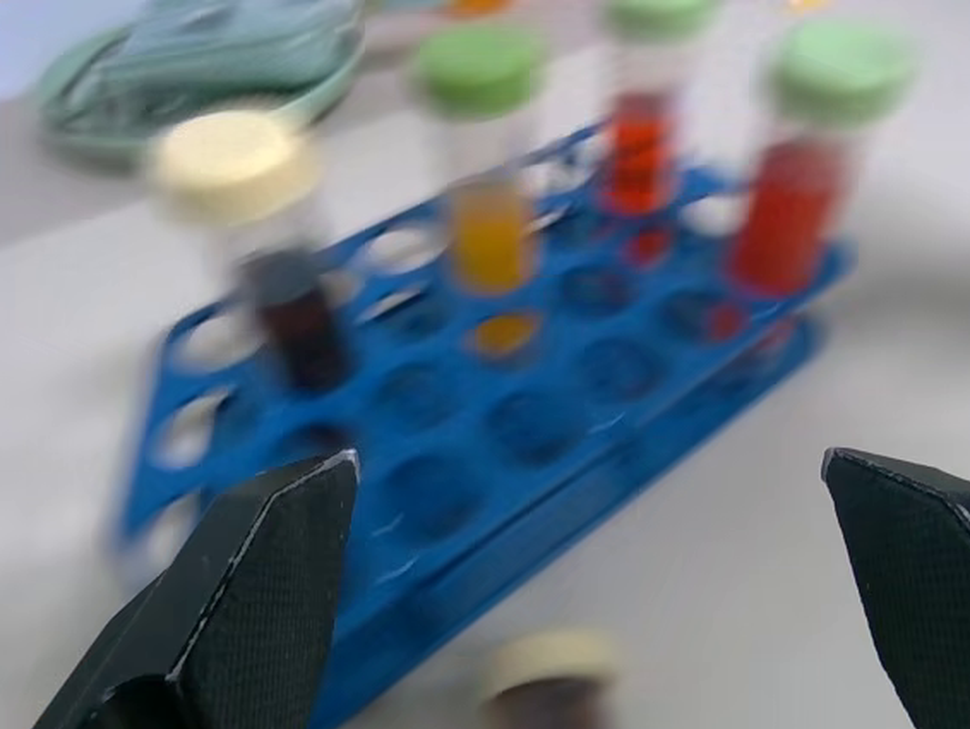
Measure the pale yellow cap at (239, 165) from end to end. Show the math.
Real span: about 3.8 cm
Edge pixels: (155, 184), (310, 150)
Span in pixels = sqrt((310 - 155)^2 + (184 - 150)^2) = 159 px
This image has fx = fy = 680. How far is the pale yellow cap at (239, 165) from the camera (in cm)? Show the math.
Distance from the camera = focal length * real span / span in pixels = 680 * 3.8 / 159 = 16.3 cm
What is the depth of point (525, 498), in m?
0.18
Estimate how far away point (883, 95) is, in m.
0.17
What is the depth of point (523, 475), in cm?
18.2
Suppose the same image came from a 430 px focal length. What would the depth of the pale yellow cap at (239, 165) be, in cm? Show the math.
Distance from the camera = focal length * real span / span in pixels = 430 * 3.8 / 159 = 10.3 cm
